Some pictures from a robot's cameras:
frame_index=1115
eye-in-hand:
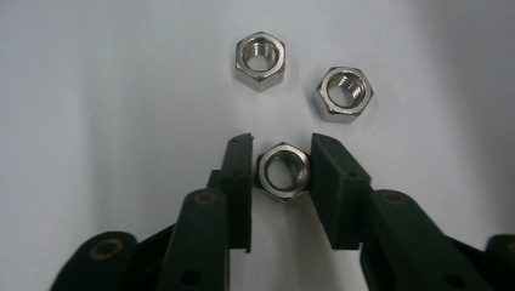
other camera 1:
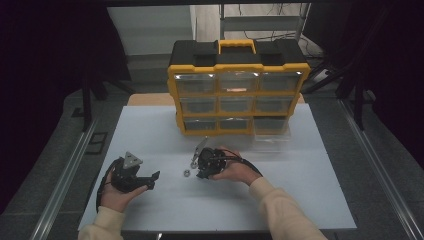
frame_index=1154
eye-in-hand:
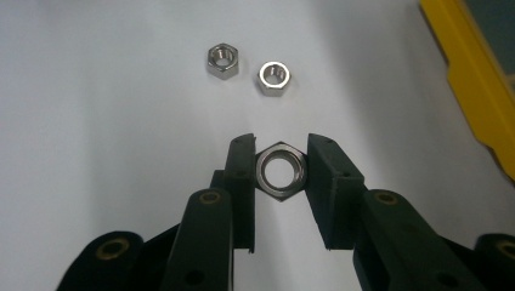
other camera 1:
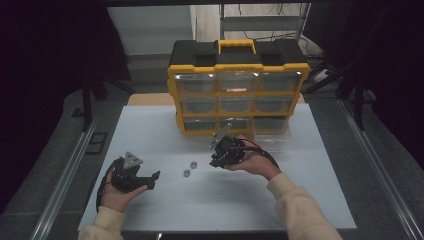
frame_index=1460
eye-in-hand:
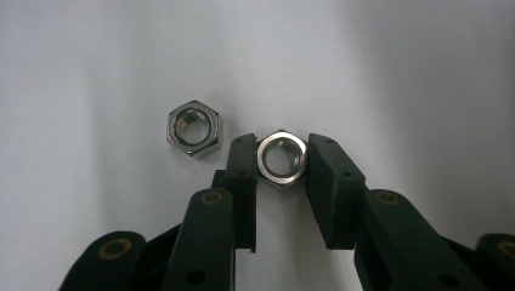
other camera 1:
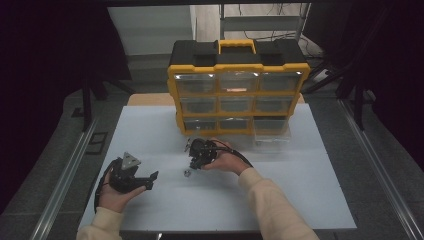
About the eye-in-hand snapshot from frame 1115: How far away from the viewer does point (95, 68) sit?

Roughly 12.1 cm.

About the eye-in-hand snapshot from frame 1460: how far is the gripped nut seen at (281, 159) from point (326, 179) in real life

They're about 2.5 cm apart.

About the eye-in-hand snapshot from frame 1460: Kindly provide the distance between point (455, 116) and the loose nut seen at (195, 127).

approx 11.4 cm

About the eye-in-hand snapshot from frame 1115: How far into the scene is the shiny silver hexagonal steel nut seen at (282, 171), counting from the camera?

The camera is 11.1 cm from the shiny silver hexagonal steel nut seen at (282, 171).

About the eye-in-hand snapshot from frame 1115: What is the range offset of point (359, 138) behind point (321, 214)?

That's about 3.1 cm.

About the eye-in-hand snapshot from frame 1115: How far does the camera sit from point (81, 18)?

Roughly 12.7 cm from the viewpoint.

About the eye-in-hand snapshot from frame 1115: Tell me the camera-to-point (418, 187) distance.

About 10.8 cm from the camera.

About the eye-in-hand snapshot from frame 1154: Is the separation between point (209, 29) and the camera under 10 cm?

Nope.

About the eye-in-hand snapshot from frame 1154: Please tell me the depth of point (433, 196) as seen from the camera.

Point (433, 196) sits about 16.6 cm away.

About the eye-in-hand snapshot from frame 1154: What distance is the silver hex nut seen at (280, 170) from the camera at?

It's about 16.8 cm away.

